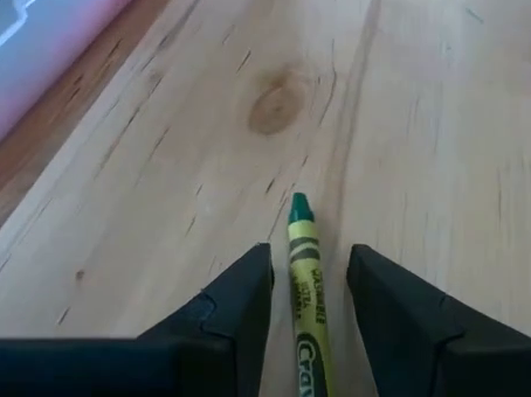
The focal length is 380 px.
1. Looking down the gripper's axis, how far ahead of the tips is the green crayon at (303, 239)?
about 0.2 inches
